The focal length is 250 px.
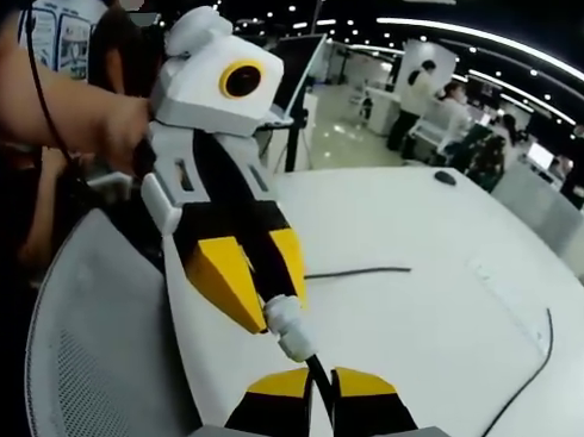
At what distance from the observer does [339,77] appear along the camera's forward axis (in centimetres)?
503.5

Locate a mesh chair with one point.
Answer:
[99,403]

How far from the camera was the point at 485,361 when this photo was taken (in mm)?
271

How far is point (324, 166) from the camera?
2.67m

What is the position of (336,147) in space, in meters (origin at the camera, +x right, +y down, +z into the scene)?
(0.569, -0.946, 3.186)

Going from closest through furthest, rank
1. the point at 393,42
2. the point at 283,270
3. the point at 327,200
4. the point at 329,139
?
the point at 283,270
the point at 327,200
the point at 329,139
the point at 393,42

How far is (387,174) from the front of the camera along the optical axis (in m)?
0.79

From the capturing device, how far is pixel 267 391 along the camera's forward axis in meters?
0.07

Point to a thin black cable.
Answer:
(323,388)

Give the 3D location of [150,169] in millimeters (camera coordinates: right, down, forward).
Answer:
(-71, -26, 111)

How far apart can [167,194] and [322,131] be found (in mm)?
3869

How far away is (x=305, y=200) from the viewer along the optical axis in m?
0.58

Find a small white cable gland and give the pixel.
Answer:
(286, 326)

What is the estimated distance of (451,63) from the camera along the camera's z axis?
4158mm

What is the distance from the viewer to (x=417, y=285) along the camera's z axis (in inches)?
15.93

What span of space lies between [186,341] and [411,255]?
1.431ft

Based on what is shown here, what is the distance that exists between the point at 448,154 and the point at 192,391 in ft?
9.96

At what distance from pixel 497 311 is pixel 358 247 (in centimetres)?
33.2

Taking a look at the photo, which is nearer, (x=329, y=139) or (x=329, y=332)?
(x=329, y=332)

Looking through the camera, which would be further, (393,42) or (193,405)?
(393,42)
